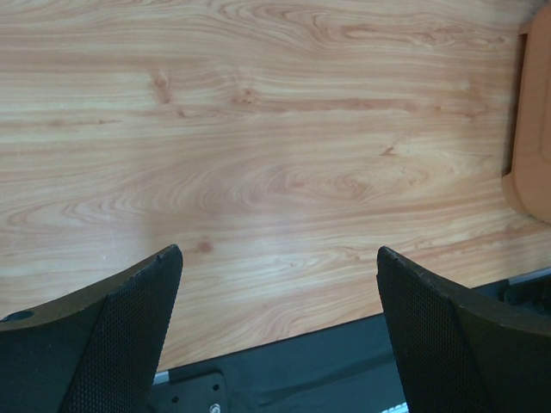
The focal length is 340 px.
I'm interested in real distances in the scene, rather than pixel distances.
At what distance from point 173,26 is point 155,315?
332 millimetres

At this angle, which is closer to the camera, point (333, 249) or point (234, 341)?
point (234, 341)

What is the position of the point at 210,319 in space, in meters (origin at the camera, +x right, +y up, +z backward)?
(-0.074, -0.115, -0.349)

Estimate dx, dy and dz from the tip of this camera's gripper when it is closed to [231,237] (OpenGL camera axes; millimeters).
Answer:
(-53, -11, -211)

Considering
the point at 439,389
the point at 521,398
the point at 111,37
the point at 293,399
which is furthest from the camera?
the point at 293,399

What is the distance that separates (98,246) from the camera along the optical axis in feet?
1.04

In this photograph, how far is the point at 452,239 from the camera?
0.47 m

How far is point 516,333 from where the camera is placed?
61mm

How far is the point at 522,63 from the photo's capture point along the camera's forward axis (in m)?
0.53

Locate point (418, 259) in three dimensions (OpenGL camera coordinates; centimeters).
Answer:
(18.3, -6.7, -44.5)

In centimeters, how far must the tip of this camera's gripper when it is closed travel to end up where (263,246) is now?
22.5

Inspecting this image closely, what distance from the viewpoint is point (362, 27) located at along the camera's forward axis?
1.410ft

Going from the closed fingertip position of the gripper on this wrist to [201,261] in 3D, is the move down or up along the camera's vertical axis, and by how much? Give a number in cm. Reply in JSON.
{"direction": "down", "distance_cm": 3.5}

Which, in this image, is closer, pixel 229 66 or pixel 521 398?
pixel 521 398

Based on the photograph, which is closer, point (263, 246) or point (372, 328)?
point (263, 246)

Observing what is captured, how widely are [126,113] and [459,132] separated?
43.6cm

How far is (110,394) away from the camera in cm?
8.7

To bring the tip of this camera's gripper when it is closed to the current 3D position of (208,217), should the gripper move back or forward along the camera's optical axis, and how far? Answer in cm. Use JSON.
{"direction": "forward", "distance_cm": 20.4}

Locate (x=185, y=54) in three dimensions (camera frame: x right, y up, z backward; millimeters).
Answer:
(-101, 163, -351)

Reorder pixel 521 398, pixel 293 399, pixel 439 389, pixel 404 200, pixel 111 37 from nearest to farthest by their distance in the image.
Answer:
1. pixel 521 398
2. pixel 439 389
3. pixel 111 37
4. pixel 293 399
5. pixel 404 200

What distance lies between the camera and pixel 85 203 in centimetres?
31.4

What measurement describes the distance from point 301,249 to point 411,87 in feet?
0.88

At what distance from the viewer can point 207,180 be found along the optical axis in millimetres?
354

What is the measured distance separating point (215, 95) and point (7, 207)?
22.0 cm

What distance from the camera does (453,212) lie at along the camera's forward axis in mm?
470

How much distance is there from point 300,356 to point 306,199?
17.9 cm

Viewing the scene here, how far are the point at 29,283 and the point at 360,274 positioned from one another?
1.125 ft
